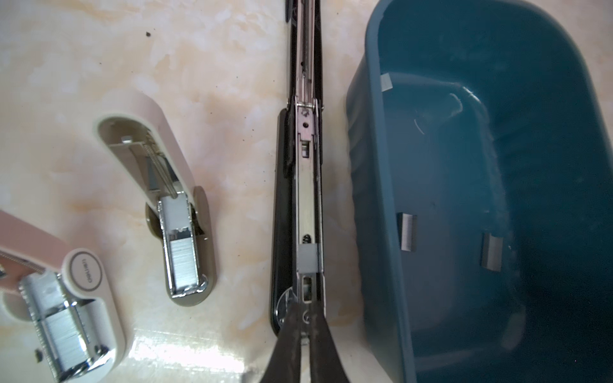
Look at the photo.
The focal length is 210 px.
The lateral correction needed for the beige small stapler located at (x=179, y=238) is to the left.
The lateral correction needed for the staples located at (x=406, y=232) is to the right.
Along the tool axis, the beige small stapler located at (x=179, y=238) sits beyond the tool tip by 37 millimetres.
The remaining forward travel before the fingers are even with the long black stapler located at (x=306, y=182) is 60 millimetres.
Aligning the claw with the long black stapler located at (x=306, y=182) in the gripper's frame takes 3 millimetres right and 32 millimetres up.
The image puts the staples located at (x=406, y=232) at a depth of 167 millimetres.
